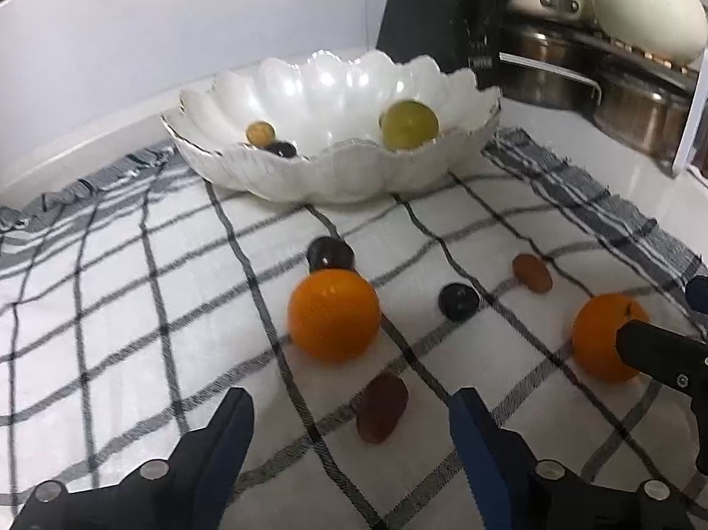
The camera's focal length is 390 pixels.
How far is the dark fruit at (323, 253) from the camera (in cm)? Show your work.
True size ≈ 2.7 cm
Opposite edges: (306, 254), (353, 252)
Size in pixels = √((353 − 306)² + (254 − 252)²) = 47 px
Distance from the camera = focal length × true size / size in pixels = 390 × 2.7 / 47 = 22.4 cm
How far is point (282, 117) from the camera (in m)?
0.382
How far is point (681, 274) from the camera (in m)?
0.220
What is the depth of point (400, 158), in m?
0.218
